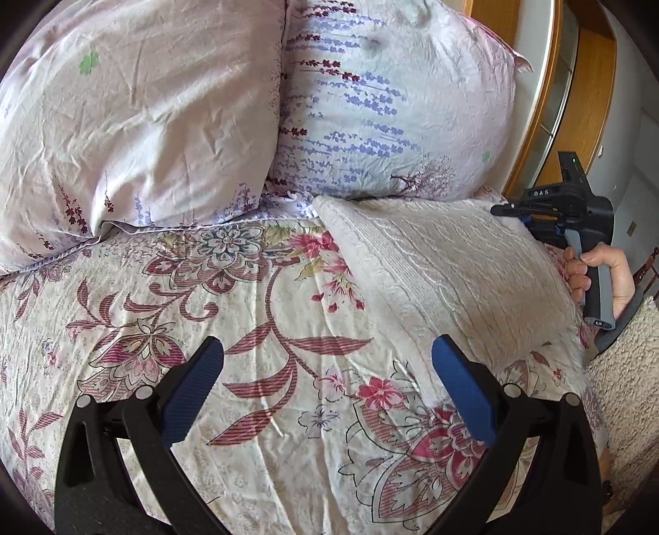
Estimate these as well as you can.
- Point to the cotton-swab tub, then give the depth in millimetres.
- No cotton-swab tub in view, so I can't say.
- Point to a cream ribbed knit garment, then give the depth in millimetres.
- 445,271, 181 millimetres
- Compute the norm of the vector from the surface at 306,282 to the surface at 227,148. Use a full sentence.
- The distance from the surface at 306,282 to the surface at 227,148 is 145 millimetres.
- Point to the floral quilt.
- 230,329
